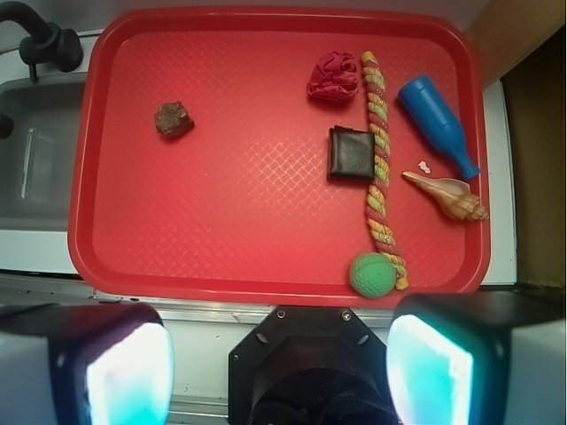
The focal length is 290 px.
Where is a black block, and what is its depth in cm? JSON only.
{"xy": [352, 155], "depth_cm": 27.6}
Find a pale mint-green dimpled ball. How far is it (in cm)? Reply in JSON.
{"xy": [372, 274], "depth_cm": 26.2}
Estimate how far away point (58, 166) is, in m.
0.306
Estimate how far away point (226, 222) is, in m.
0.295
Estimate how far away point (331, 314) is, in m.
0.277
